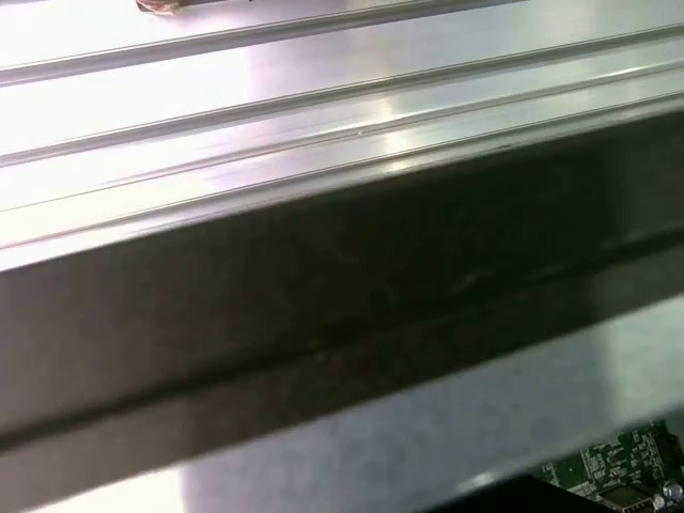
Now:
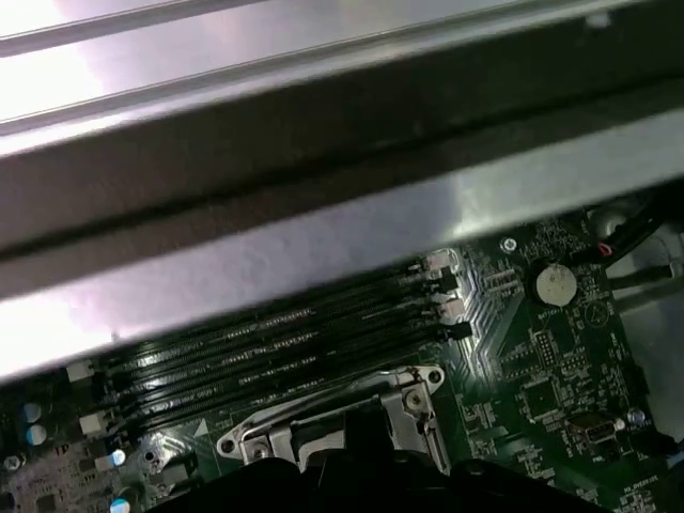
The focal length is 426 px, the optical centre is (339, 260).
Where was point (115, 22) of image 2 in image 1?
[121, 55]
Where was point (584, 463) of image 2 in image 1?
out of view
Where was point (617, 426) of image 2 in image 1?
[656, 505]
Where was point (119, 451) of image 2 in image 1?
out of view
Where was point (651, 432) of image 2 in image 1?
out of view
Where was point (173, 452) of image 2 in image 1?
out of view
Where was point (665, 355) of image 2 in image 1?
out of view
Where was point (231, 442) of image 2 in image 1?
out of view
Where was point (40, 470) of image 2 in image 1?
out of view
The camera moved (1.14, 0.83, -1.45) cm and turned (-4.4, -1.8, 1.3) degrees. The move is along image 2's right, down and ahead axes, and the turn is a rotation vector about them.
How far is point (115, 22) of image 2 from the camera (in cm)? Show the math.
Match in image 1: (121, 55)
Lens distortion: small
Without the rotation = (121, 55) rotated by (4.4, 1.8, -1.3) degrees = (124, 22)
Shift in x = 124 − 115 = 9 px, too small to triangulate
Depth ≈ 20.6 cm
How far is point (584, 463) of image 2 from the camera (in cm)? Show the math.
Match in image 1: out of view, so can't triangulate
Depth ≈ 19.4 cm
